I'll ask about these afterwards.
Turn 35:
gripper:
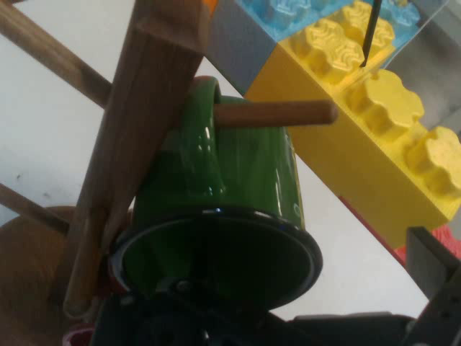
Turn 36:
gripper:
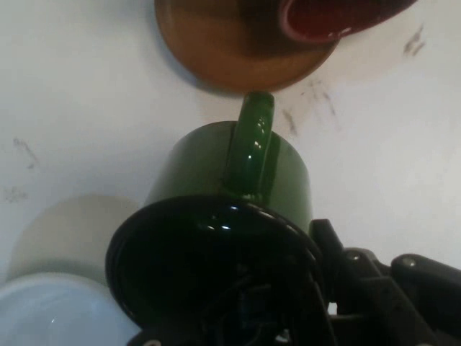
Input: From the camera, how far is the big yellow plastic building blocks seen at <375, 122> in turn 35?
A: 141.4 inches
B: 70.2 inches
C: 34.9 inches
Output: C: 34.9 inches
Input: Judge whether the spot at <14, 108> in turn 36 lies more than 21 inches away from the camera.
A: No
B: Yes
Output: A: No
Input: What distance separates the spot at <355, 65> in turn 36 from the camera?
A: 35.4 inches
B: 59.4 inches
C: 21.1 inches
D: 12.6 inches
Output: D: 12.6 inches
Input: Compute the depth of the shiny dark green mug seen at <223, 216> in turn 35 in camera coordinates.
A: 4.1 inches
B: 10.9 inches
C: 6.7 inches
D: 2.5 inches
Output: C: 6.7 inches
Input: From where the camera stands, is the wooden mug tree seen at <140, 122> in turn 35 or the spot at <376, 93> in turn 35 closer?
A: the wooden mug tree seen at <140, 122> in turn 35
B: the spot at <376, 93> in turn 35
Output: A: the wooden mug tree seen at <140, 122> in turn 35
